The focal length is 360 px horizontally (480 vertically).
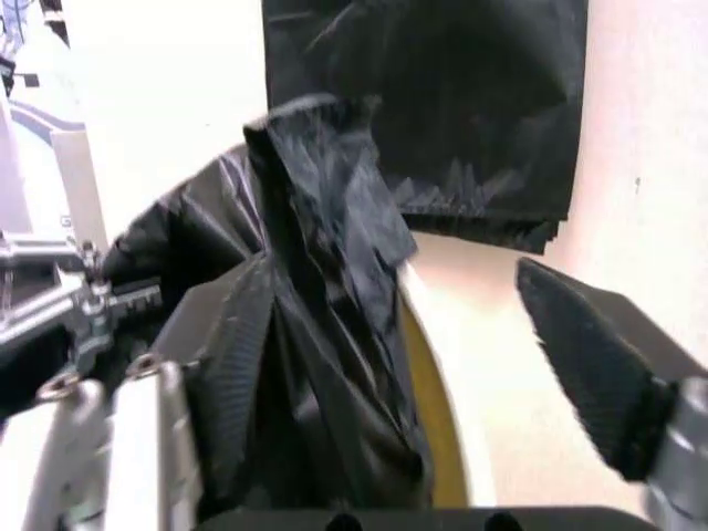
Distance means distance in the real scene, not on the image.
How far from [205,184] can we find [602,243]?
1.121 ft

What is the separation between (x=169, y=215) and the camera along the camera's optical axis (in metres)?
0.211

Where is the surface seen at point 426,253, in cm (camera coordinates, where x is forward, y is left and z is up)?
(40.9, -8.8, 1.1)

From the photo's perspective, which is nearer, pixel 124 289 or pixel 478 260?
pixel 124 289

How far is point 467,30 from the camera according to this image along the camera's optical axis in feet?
0.996

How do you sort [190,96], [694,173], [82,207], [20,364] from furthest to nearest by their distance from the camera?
1. [82,207]
2. [190,96]
3. [694,173]
4. [20,364]

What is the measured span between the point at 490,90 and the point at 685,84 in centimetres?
14.5

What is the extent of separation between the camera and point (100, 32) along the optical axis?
0.537 meters

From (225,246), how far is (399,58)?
0.226m

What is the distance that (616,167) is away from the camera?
0.311 meters

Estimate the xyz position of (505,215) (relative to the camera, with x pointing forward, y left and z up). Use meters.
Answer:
(0.322, -0.140, 0.035)

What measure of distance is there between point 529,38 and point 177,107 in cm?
44.7

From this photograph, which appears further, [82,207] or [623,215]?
[82,207]

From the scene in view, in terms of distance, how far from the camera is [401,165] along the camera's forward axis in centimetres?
35.8

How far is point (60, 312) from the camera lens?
0.596 ft

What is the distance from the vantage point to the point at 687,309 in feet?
1.013

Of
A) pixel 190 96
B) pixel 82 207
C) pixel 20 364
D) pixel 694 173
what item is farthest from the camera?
pixel 82 207

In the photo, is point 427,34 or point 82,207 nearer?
point 427,34

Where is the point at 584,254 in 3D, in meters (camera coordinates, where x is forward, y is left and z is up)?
(0.338, -0.224, 0.008)

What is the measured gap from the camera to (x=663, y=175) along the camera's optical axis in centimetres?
29.7

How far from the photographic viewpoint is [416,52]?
12.85 inches

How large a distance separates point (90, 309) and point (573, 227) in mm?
385

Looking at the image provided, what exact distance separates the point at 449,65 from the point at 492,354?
9.14 inches
